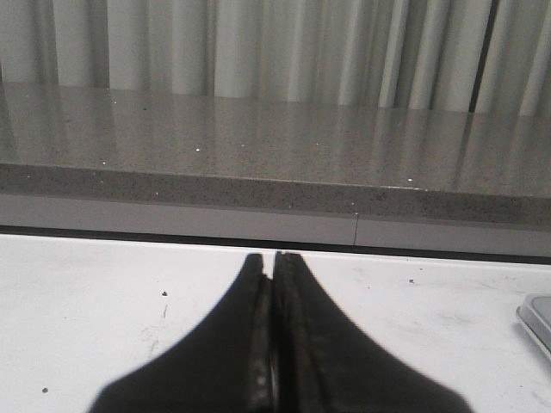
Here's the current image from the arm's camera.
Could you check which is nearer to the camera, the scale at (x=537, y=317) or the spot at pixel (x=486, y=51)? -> The scale at (x=537, y=317)
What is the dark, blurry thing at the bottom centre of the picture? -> The gripper's fingers
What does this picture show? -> It shows a dark gripper over a white surface with a few specks, in front of a raised brown slab and a pale, vertically ridged backdrop.
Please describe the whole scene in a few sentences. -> A dark, blurry gripper reaches in from the bottom over a pale, speckled surface. Behind it is a raised brown stone-like slab with a shiny top, and pale vertical folds or panels fill the background. Part of a grey object shows at the right edge.
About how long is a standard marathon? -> About 42.2 kilometres
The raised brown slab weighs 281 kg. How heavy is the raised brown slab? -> 281 kg
